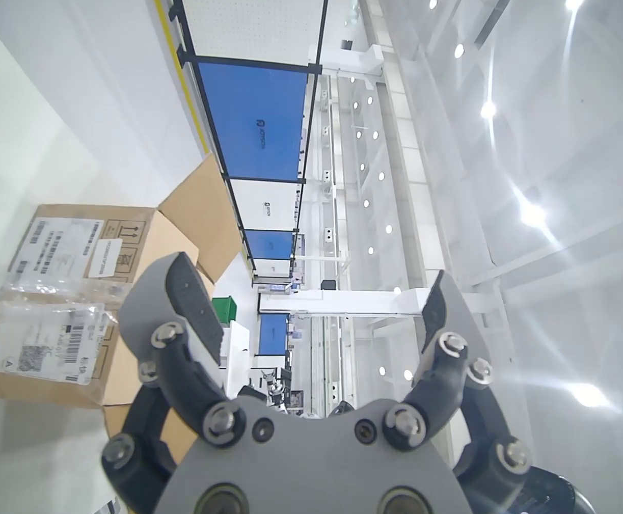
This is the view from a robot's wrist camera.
Q1. What's the depth to pixel <89, 74>?
A1. 106.3 cm

Q2. Work out how much farther pixel <179, 270> lies from the camera than pixel <448, 387> does.
A2. 2.9 cm

Q3. Pixel <109, 192> — depth?
A3. 43.6 cm

Q4. Tell me how far it is between pixel <448, 387> and pixel <273, 242>.
A4. 483.9 cm

Q5. In this photo, does pixel <312, 285> lie less than 1000 cm from the point the shot was taken from? (yes/no)
A5. yes

Q6. How far does pixel <273, 242> lie from the point of view of this shot?
A6. 483.2 cm

Q7. What's the depth of pixel <97, 76> in this frame?
A7. 111.3 cm

